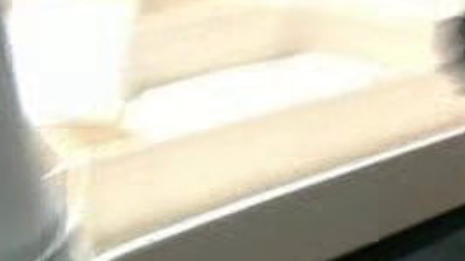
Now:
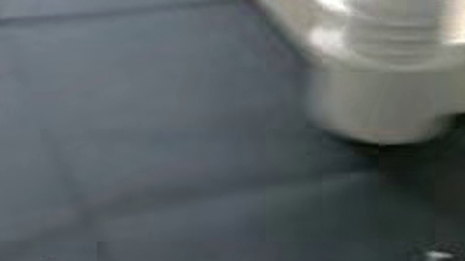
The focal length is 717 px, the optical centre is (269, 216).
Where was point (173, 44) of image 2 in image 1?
out of view
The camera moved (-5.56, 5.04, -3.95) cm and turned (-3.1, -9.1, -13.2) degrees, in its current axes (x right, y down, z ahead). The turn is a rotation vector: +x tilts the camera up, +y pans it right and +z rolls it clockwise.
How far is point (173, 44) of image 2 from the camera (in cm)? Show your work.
Same point in image 1: out of view, so can't triangulate
Depth by eye ≈ 35.9 cm
